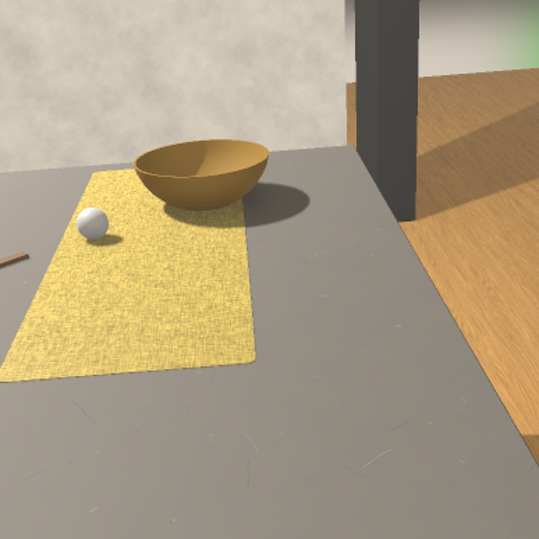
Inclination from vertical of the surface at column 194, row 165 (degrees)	35°
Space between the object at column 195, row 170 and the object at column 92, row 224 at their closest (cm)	7.7cm
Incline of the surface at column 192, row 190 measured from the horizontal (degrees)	64°
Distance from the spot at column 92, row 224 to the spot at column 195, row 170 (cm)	23.9cm
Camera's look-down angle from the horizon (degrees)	23°
